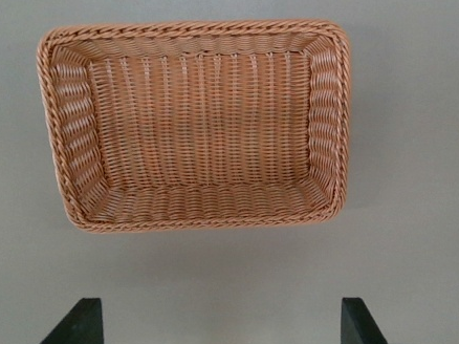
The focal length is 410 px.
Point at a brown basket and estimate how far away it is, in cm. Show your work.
Pixel: (186, 123)
Edges: (50, 130), (347, 119)
Apparent size = √((347 − 50)² + (130 − 119)²) = 297 px
Physical size ≈ 34.1 cm
Depth = focal length × physical size / apparent size = 410 × 34.1 / 297 = 47.1 cm
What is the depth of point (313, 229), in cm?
58.1
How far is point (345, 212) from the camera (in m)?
0.576
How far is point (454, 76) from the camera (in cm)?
52.7
